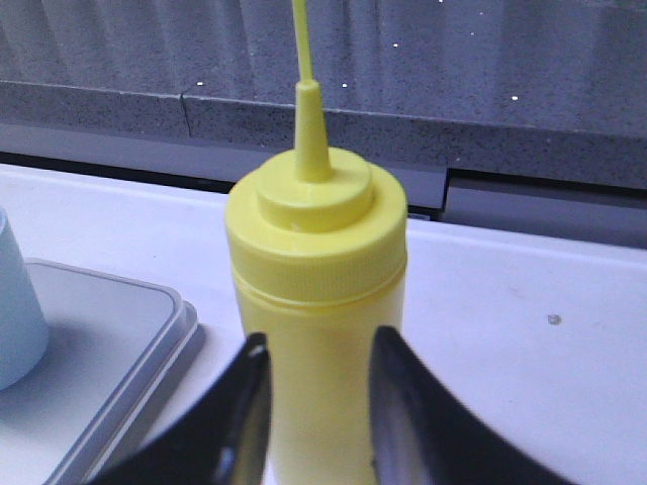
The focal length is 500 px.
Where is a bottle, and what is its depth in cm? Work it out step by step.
Pixel: (315, 219)
Endpoints: (228, 242), (404, 242)
Apparent size = 404 - 228 = 176 px
Actual size: about 5.6 cm
Distance = focal length * actual size / apparent size = 500 * 5.6 / 176 = 15.9 cm
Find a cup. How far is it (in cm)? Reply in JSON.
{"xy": [23, 325], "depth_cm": 25.3}
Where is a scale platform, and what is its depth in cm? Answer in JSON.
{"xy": [119, 330], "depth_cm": 29.2}
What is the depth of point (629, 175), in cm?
34.5
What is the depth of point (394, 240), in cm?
15.5
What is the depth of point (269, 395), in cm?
12.0
